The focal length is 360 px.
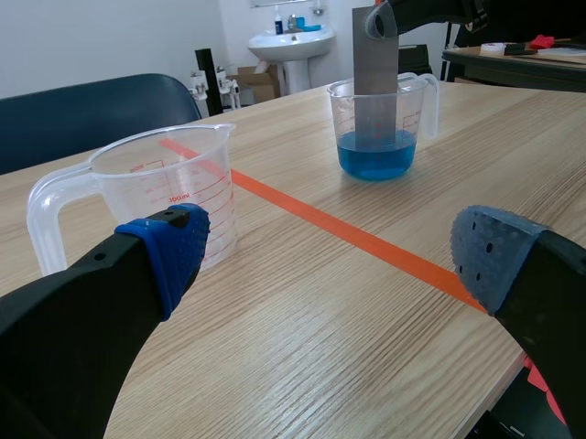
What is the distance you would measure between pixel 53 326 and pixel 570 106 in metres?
0.66

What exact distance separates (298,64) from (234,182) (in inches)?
91.87

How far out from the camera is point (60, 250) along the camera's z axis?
22.1cm

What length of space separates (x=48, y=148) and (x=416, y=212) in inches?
26.09

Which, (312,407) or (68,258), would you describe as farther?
(68,258)

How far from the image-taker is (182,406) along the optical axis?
0.17 metres

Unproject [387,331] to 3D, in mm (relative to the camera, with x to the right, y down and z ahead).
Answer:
(50, 58, 197)

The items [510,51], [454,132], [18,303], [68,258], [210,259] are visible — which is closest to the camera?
[18,303]

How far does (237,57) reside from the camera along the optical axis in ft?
8.79

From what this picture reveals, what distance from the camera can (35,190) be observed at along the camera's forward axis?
0.694ft

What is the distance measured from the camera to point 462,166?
37.4 cm

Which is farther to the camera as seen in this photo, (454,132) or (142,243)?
(454,132)

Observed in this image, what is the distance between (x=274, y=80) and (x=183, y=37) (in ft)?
2.19

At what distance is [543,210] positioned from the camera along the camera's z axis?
0.29 meters

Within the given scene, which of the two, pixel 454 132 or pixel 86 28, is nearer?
pixel 454 132

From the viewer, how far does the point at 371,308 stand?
0.21 meters

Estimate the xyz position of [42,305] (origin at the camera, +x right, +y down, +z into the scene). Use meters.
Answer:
(-0.043, 0.014, 0.061)

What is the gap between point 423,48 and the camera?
2.25 m

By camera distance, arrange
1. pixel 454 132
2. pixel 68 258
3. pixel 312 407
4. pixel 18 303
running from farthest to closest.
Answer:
pixel 454 132, pixel 68 258, pixel 312 407, pixel 18 303

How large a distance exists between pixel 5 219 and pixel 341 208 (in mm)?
345

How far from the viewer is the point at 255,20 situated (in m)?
2.54

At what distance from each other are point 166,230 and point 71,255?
0.819 ft

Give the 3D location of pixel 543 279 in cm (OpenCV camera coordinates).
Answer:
(5.6, 1.2, 8.1)
